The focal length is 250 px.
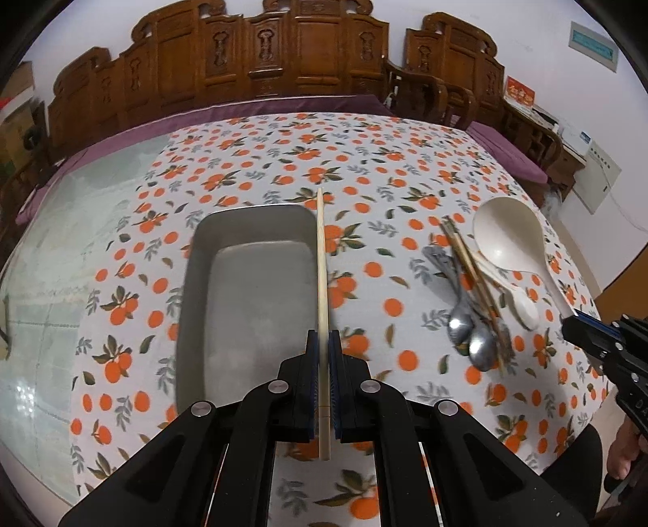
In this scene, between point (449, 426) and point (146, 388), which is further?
point (146, 388)

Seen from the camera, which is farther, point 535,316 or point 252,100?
point 252,100

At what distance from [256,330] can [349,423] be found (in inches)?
6.68

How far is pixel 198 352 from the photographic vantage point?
192 millimetres

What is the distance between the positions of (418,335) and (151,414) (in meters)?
0.272

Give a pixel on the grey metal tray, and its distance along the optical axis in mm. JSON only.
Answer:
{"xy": [190, 283], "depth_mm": 197}

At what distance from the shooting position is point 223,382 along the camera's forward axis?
0.629 ft

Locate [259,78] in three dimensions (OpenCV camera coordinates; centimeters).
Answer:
(-30.2, -92.6, 87.2)

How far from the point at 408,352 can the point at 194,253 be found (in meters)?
0.223

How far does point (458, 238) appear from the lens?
294mm

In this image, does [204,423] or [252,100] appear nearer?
[204,423]

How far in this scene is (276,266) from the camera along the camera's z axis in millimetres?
262

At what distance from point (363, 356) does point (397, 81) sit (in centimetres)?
114.1

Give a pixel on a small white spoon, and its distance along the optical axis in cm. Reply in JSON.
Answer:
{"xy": [522, 304], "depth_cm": 23.3}

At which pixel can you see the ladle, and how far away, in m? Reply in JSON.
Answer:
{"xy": [508, 233], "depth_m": 0.143}

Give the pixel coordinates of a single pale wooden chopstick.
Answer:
(321,259)

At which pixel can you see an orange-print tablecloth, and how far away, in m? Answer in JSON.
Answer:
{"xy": [384, 162], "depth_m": 0.409}

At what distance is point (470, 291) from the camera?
0.865 feet

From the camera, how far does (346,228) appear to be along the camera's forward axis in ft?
0.999

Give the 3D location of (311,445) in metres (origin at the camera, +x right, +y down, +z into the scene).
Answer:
(-0.010, 0.139, 0.170)

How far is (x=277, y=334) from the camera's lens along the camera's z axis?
22.1cm

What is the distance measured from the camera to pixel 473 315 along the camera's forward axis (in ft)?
0.776
